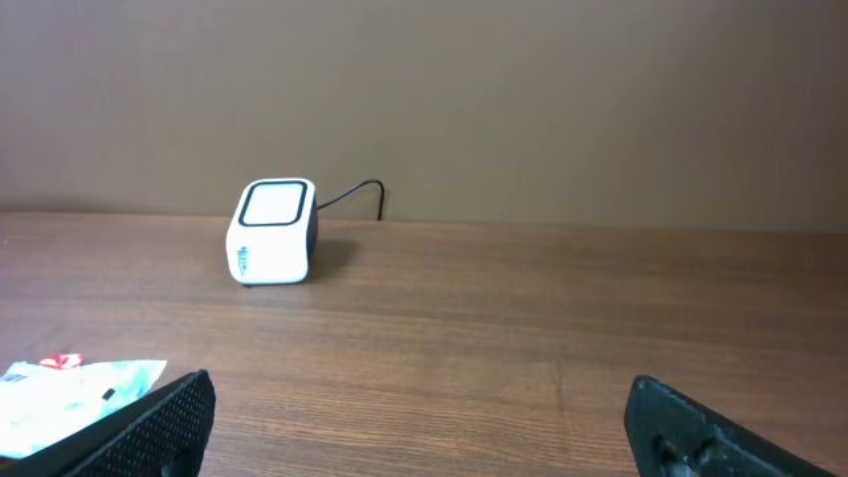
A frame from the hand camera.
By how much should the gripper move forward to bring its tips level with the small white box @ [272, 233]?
14.1 in more.
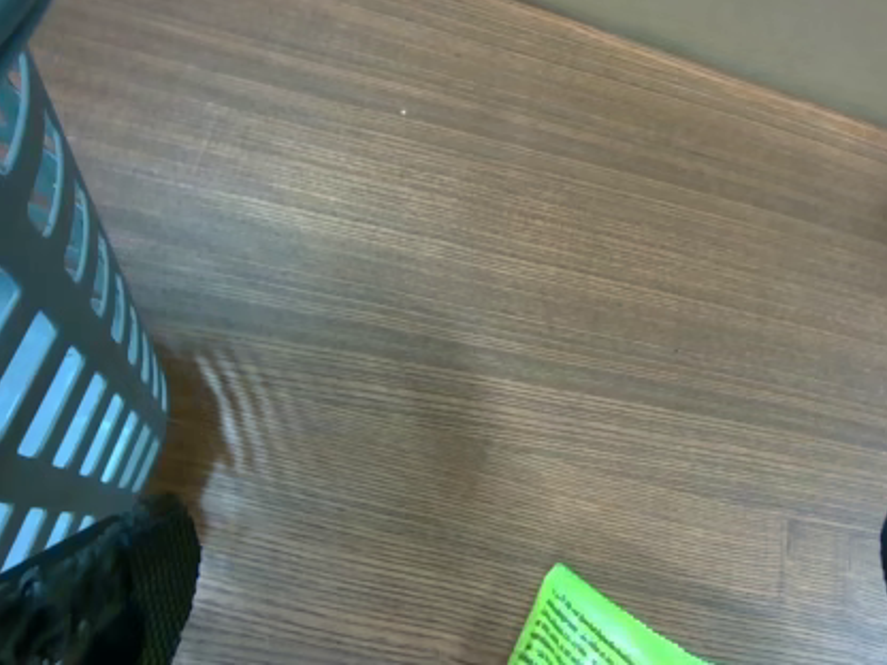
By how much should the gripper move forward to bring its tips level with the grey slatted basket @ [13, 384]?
1.9 in more.
